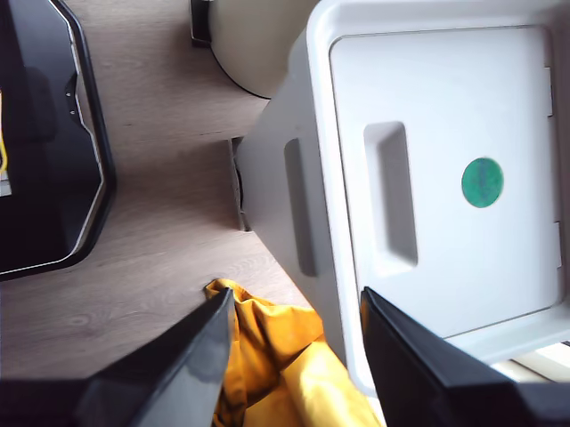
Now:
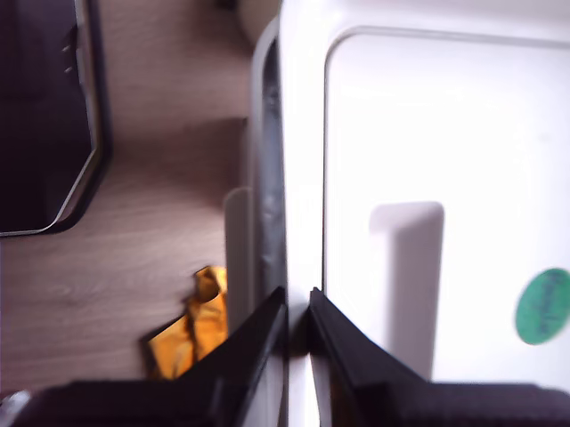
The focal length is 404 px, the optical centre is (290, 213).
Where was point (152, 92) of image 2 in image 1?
[146, 126]
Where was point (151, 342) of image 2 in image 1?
hidden
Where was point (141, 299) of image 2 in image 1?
[156, 319]
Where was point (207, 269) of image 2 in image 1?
[215, 281]
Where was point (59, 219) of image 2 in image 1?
[76, 248]
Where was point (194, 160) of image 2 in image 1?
[190, 182]
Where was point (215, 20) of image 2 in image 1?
[194, 57]
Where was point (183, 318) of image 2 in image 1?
hidden
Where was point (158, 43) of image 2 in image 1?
[147, 82]
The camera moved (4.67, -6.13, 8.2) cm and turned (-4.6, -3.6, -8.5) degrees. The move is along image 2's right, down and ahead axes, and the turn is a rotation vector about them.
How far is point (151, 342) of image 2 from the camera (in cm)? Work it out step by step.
Same point in image 1: hidden, so can't triangulate
Depth by eye ≈ 86.5 cm
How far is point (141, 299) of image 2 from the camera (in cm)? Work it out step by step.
Same point in image 1: (156, 319)
Lens distortion: small
Without the rotation = (156, 319) rotated by (4.6, 3.6, 8.5) degrees = (174, 265)
Shift in y = 265 - 299 = -34 px
Pixels from centre = 265 - 213 = 52 px
Depth = (focal length · move down - pixels from centre · move ahead) / shift = (404 · (-6.13) - 52 · 8.2) / (-34) = (-2476.52 - 426.4) / (-34) = -2902.92 / (-34) = 85.4 cm
